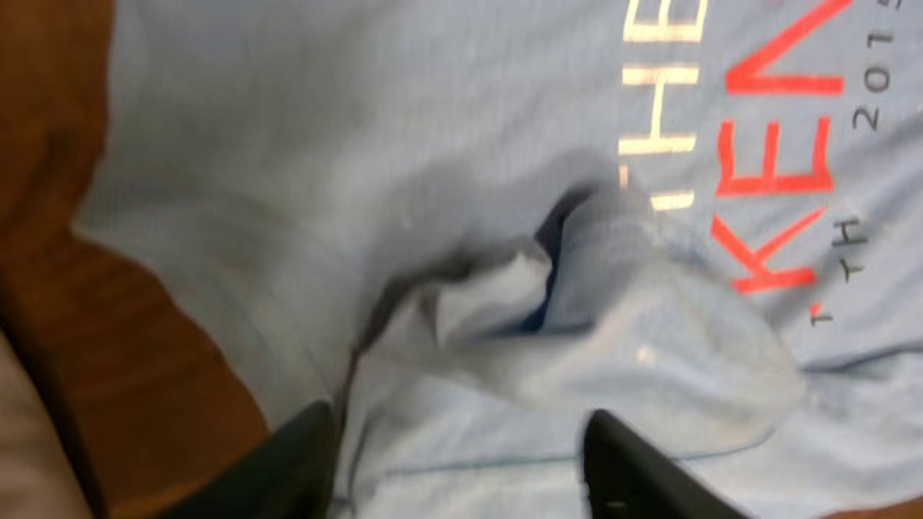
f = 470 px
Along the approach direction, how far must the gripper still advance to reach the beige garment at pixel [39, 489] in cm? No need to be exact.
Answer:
Around 2 cm.
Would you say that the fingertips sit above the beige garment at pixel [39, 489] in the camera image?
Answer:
Yes.
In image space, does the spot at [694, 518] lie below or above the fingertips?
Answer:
Below.
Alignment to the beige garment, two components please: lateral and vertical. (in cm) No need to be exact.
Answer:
Left by 12 cm; down by 4 cm.
